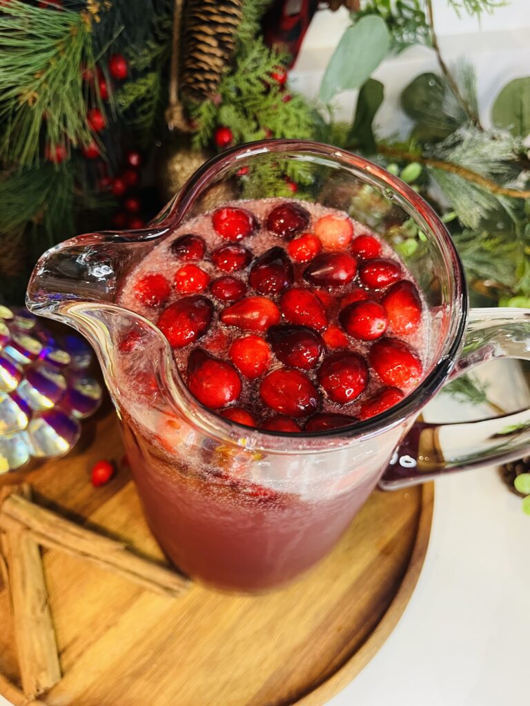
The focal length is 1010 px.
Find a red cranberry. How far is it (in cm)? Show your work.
Position in the image: (212, 380)
Edges: (189, 354), (232, 401)
Apparent size = √((232 − 189)² + (401 − 354)²) = 64 px
True size ≈ 2.1 cm
Depth = focal length × true size / apparent size = 1010 × 2.1 / 64 = 33.1 cm
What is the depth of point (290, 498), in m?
0.337
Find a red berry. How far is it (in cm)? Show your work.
Position in the image: (252, 314)
Edges: (219, 316), (279, 312)
Apparent size = √((279 − 219)² + (316 − 312)²) = 60 px
True size ≈ 2.2 cm
Depth = focal length × true size / apparent size = 1010 × 2.2 / 60 = 37.0 cm
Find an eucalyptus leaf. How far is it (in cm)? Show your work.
Position in the image: (355, 56)
Edges: (322, 101), (383, 20)
Apparent size = √((383 − 322)² + (101 − 20)²) = 101 px
True size ≈ 4.7 cm
Depth = focal length × true size / apparent size = 1010 × 4.7 / 101 = 47.0 cm
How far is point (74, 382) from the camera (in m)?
0.472
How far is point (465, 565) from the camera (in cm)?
44.7
